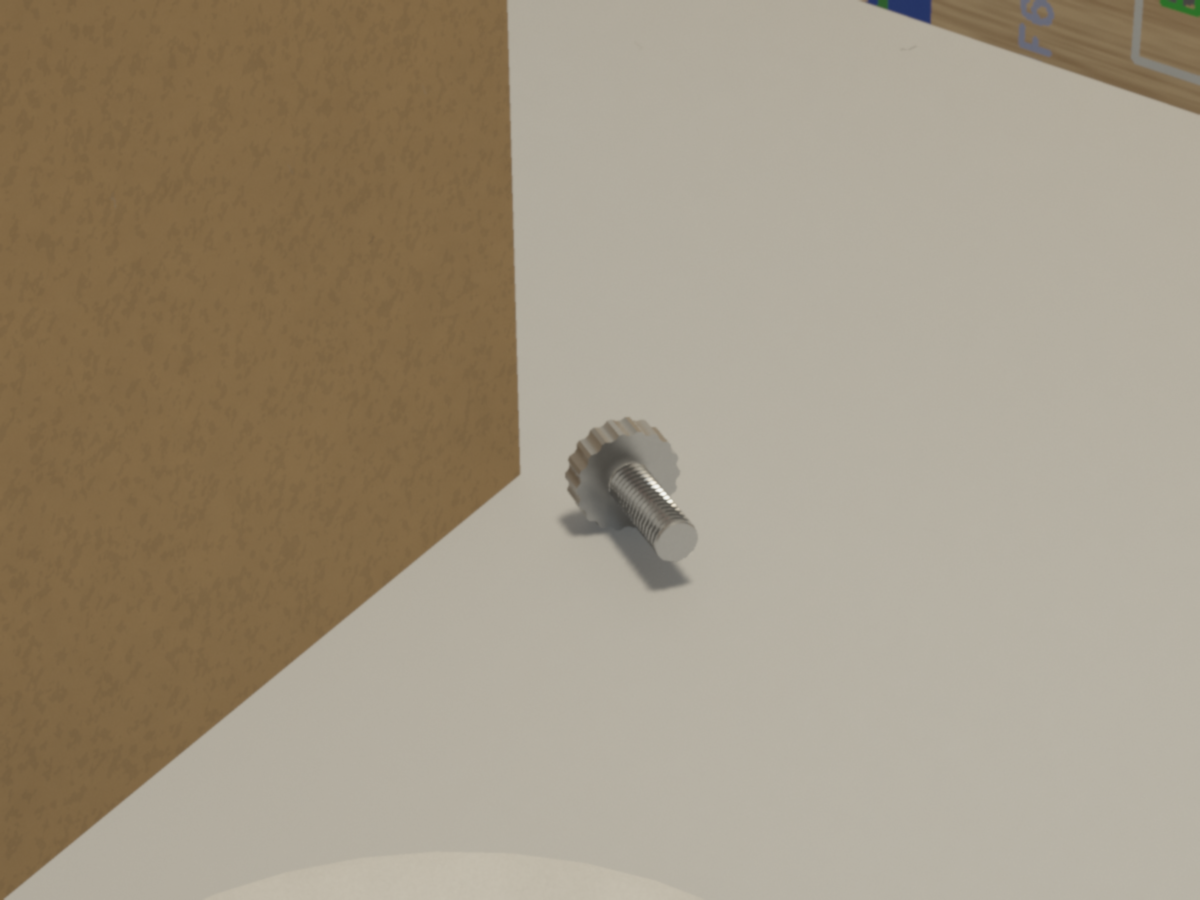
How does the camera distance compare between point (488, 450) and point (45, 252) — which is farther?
point (488, 450)

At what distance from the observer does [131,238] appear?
61.5cm

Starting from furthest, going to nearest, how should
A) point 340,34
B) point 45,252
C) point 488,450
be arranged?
point 488,450, point 340,34, point 45,252

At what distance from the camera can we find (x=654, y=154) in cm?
90.5

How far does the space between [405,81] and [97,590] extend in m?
0.12

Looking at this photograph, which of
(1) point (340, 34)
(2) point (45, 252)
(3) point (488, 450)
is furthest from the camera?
(3) point (488, 450)

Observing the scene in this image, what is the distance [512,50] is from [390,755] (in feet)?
1.12

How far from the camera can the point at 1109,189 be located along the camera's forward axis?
88.4 cm

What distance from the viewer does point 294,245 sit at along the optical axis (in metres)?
0.66

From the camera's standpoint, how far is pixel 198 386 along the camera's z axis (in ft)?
2.12

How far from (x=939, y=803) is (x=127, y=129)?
199mm

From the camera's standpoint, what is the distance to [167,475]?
25.36 inches

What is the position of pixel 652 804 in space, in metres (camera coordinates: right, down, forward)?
(0.010, 0.068, 0.657)

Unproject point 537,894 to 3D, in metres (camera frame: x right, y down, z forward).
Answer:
(-0.011, 0.079, 0.609)

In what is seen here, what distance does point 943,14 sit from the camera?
105.1 cm

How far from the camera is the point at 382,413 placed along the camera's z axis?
0.71 metres

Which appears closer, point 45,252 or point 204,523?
point 45,252

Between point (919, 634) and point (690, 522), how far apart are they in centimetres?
5.3

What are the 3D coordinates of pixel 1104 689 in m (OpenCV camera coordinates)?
(0.101, 0.048, 0.688)

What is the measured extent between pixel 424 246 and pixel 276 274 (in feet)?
0.17

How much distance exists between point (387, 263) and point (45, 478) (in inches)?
4.22

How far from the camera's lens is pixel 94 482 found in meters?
0.62
